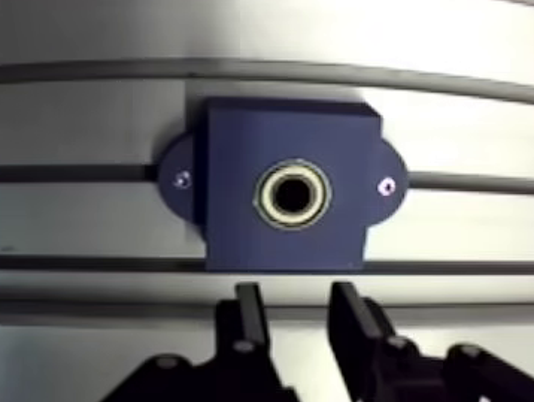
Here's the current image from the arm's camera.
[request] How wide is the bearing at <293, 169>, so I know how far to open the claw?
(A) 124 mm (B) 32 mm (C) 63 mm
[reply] (B)
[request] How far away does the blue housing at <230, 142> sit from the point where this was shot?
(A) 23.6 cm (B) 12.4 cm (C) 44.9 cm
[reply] (A)
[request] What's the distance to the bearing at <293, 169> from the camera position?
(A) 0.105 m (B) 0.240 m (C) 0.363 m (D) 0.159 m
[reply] (B)
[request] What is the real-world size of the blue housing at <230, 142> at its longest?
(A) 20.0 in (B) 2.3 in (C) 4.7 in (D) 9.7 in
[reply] (C)
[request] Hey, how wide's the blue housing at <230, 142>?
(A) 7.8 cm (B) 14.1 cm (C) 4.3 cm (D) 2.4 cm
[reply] (A)
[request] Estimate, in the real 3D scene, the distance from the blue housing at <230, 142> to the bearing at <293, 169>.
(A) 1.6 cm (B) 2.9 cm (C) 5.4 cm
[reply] (B)
